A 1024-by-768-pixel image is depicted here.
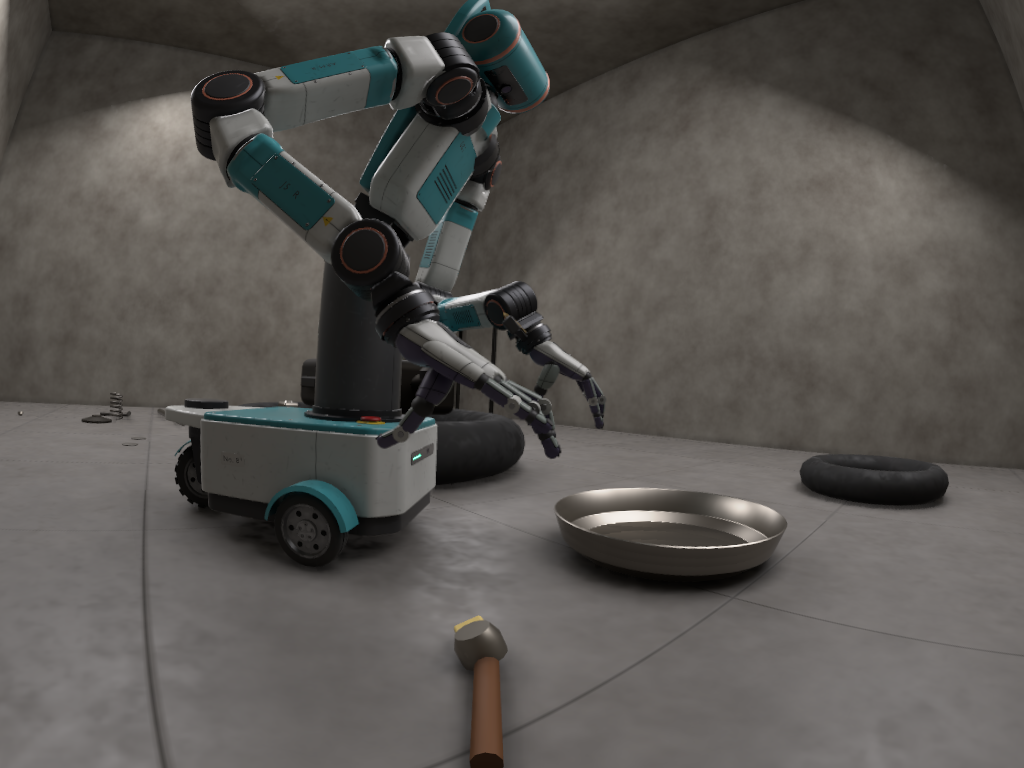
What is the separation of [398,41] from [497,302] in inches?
17.88

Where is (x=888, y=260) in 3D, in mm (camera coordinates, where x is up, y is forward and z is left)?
(665, 2076, -2027)

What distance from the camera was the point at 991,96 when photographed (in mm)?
1449

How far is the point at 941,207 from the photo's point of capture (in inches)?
71.18

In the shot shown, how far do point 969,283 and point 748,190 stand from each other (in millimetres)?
1484

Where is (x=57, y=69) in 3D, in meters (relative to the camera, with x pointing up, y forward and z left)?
(2.495, 2.153, 3.605)

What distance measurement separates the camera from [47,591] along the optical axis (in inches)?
15.56

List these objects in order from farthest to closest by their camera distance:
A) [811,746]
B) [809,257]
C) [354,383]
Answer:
1. [809,257]
2. [354,383]
3. [811,746]

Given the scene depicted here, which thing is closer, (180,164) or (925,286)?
(925,286)

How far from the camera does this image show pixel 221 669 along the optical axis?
0.373 meters

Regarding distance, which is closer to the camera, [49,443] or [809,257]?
[49,443]

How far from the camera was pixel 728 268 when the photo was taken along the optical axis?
9.360ft

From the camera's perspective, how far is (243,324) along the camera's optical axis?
350.9 centimetres

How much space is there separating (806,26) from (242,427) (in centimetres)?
374.4

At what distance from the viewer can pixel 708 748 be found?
31.1 centimetres

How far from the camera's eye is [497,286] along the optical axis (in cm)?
459.3

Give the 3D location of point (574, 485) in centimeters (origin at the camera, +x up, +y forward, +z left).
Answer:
(-30.7, 147.2, -18.9)

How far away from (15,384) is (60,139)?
1870 millimetres

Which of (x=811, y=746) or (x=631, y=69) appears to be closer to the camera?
(x=811, y=746)

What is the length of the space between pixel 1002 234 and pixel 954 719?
267.0 cm

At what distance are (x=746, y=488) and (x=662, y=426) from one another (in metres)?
1.780

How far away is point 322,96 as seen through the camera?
552 mm

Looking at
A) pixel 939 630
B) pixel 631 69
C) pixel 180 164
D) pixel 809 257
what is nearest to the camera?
pixel 939 630
